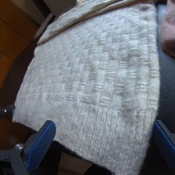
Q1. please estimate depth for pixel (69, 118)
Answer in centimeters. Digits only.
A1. 17.7

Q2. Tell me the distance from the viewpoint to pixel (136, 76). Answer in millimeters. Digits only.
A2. 140

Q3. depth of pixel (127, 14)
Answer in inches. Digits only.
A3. 8.6

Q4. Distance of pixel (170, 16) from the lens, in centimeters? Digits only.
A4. 14.2

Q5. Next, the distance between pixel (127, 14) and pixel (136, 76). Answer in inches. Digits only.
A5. 6.7

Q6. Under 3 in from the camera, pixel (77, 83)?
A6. No.

